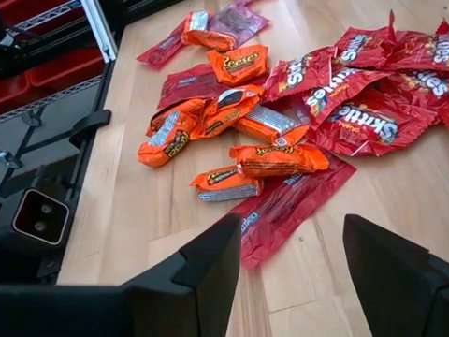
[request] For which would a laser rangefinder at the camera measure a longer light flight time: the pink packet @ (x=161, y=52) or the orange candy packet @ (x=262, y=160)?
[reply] the pink packet
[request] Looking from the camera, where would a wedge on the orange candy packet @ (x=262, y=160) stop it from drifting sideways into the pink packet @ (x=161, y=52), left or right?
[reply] left
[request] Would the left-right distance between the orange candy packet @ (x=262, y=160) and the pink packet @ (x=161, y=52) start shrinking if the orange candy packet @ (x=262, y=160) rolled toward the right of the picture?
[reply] no
